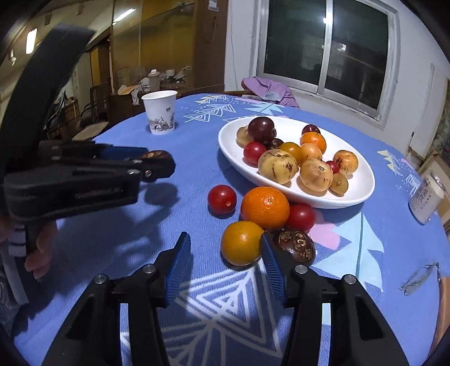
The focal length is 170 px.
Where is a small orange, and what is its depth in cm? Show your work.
Pixel: (242, 247)
Edge pixels: (237, 266), (245, 221)
Span in pixels = √((245 - 237)² + (266 - 221)²) = 46 px
Real span ≈ 3.6 cm
Distance = focal length × real span / span in pixels = 170 × 3.6 / 46 = 13.3 cm
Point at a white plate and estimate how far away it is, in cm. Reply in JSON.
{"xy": [363, 180], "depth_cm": 20.6}
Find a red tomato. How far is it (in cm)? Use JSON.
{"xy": [301, 217], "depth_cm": 15.4}
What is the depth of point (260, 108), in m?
0.474
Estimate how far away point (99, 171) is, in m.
0.075
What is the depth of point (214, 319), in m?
0.106
